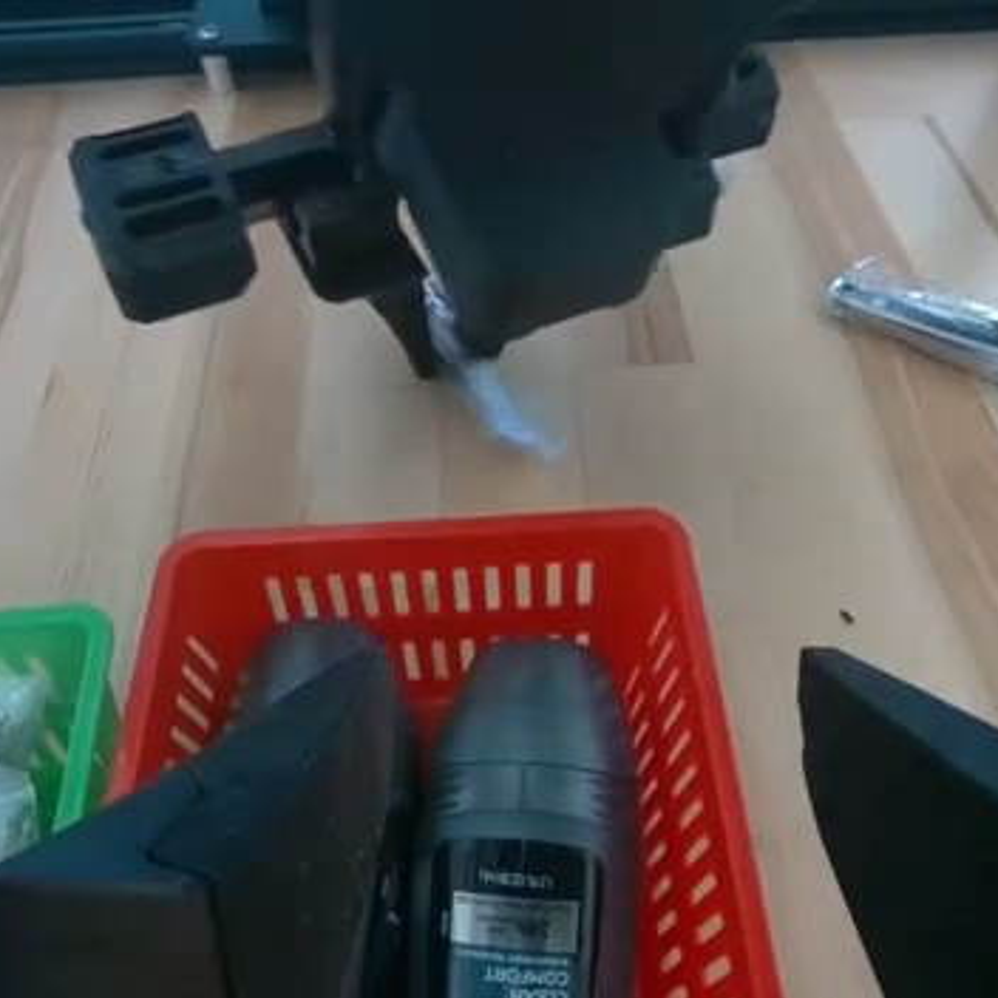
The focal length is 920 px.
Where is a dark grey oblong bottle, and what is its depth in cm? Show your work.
Position in the image: (525, 883)
Endpoints: (421, 830), (636, 830)
Size in pixels = 636 − 421 = 215 px
Physical size ≈ 4.3 cm
Distance = focal length × physical size / size in pixels = 920 × 4.3 / 215 = 18.4 cm
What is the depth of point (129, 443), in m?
0.294
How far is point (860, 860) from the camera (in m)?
0.089
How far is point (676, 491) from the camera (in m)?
0.279
